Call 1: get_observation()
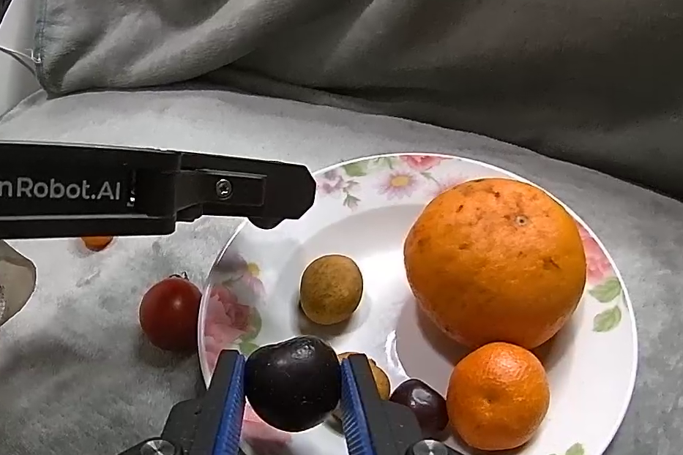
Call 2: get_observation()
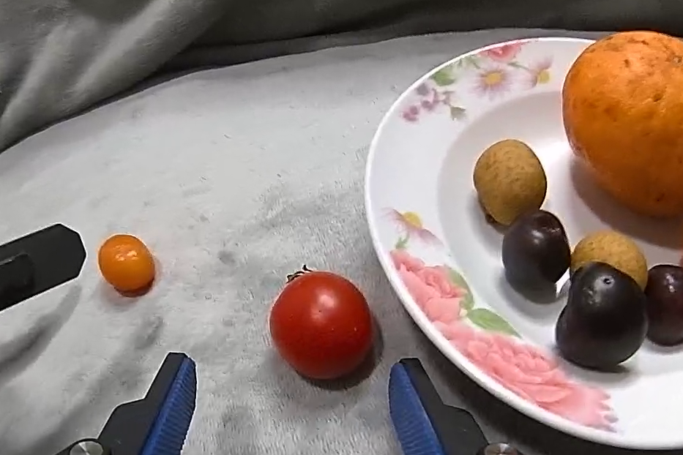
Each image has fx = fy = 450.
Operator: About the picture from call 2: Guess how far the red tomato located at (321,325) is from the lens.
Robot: 5.0 inches from the camera.
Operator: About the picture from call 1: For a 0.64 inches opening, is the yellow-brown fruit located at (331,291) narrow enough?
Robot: no
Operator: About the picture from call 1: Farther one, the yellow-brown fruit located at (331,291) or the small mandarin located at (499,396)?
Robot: The farther one is the yellow-brown fruit.
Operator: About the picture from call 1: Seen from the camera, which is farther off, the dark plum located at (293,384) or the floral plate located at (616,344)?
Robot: The floral plate is further.
